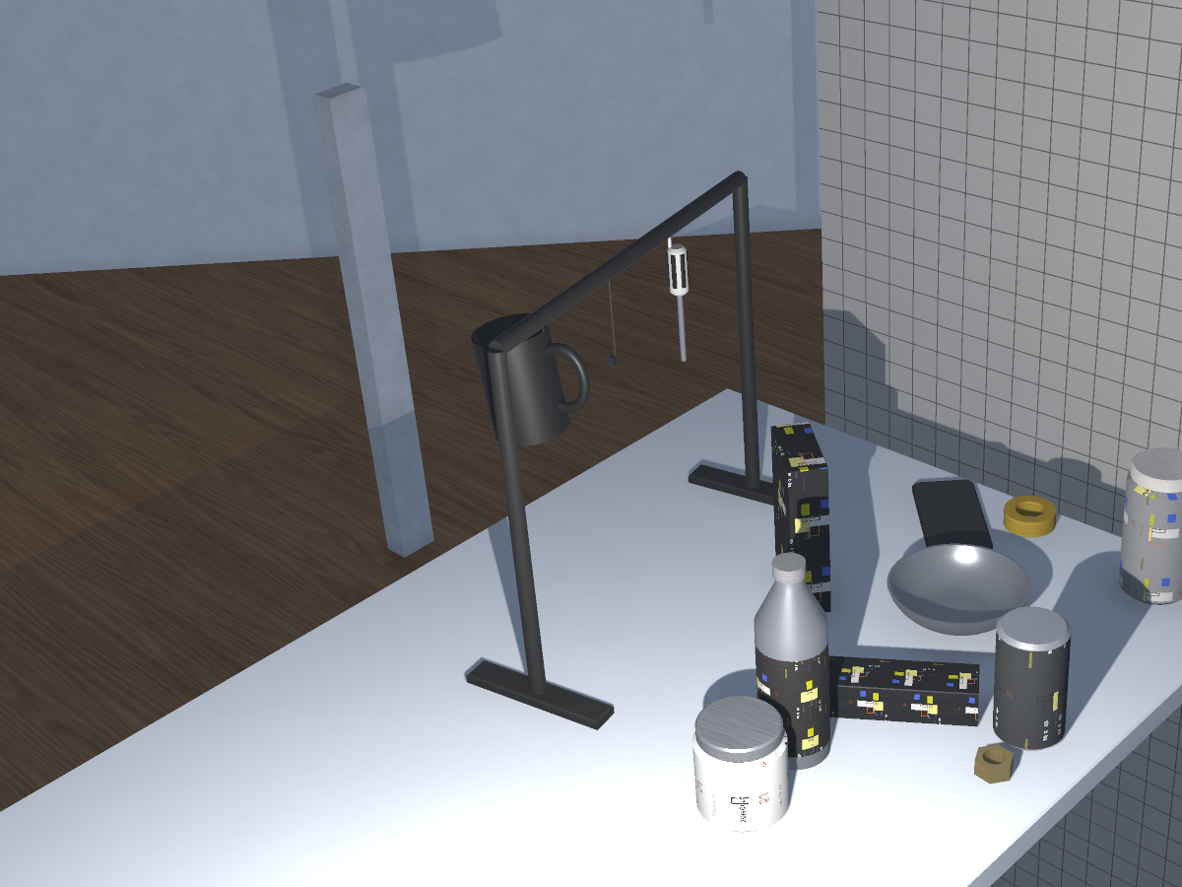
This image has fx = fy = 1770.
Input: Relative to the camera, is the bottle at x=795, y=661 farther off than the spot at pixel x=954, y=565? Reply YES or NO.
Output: NO
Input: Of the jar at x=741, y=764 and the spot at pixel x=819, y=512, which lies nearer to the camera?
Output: The jar at x=741, y=764
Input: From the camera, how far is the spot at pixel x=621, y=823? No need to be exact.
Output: About 5 feet
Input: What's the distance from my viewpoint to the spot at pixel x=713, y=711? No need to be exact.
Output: About 5 feet
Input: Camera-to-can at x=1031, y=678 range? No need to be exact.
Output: About 5 feet
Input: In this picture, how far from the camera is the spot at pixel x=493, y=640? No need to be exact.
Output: About 6 feet
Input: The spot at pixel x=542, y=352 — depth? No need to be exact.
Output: About 5 feet
